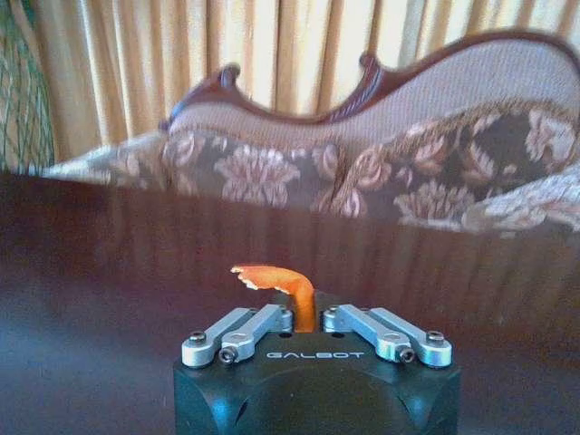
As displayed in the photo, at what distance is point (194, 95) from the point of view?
1547 mm

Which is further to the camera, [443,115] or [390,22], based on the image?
[390,22]

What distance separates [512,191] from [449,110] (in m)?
0.37

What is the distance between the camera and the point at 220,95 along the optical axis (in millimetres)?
1516

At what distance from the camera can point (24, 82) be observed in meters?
1.59

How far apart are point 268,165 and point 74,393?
119.7cm

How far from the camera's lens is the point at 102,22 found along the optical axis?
2.01 meters

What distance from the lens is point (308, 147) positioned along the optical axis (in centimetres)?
136.0

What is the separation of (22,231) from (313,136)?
1.22 meters

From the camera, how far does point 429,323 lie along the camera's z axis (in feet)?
0.75

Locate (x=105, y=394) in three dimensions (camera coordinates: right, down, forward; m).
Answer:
(-0.090, 0.087, 0.174)

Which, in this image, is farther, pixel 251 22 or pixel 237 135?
pixel 251 22

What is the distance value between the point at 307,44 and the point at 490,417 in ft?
6.50

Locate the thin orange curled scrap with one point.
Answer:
(277, 281)

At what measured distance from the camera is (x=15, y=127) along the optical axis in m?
1.72

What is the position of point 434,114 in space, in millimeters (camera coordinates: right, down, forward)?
(541, -384, 1288)

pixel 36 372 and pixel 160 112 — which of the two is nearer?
pixel 36 372

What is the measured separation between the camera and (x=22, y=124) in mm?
1711
